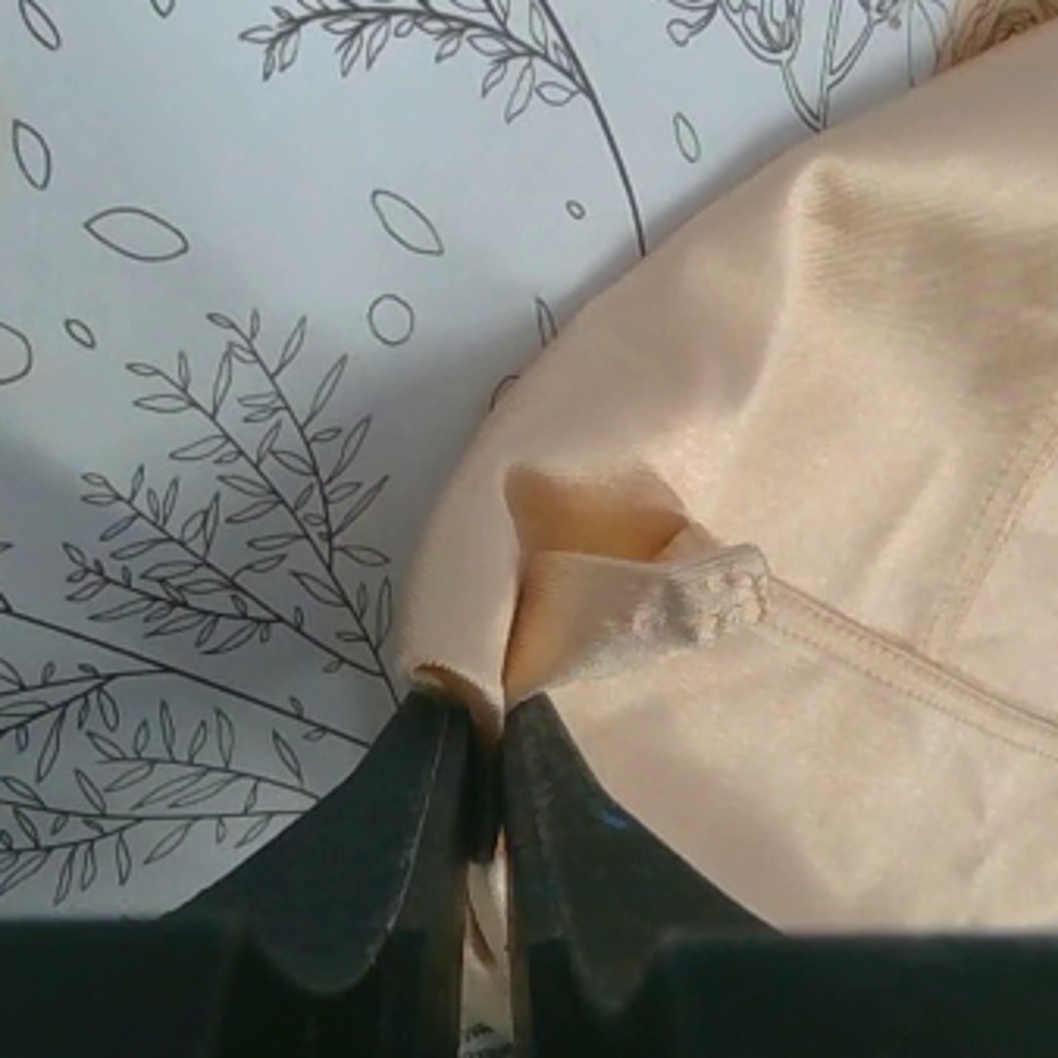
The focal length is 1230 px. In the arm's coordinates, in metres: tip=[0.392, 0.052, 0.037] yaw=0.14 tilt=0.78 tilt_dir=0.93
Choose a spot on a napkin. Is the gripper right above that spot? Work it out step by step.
Napkin: at (990, 489)
Going straight down, the gripper lands at: (409, 660)
Error right in the picture ≈ 0.113 m
Error up in the picture ≈ 0.007 m
Picture right, in the arm's axes = (cos(yaw), sin(yaw)) = (cos(0.14), sin(0.14)) = (0.990, 0.140)
Picture up, in the arm's axes = (-sin(yaw), cos(yaw)) = (-0.140, 0.990)
Move = error right × picture right + error up × picture up = 0.113 × (0.990, 0.140) + 0.007 × (-0.140, 0.990) = (0.111, 0.023) m
New position = tip + move = (0.392, 0.052) + (0.111, 0.023) = (0.503, 0.075) m
Length of the move = √(0.111² + 0.023²) = 0.113 m
Lined up (within 0.02 m)? 0.113 ≥ 0.02, so no
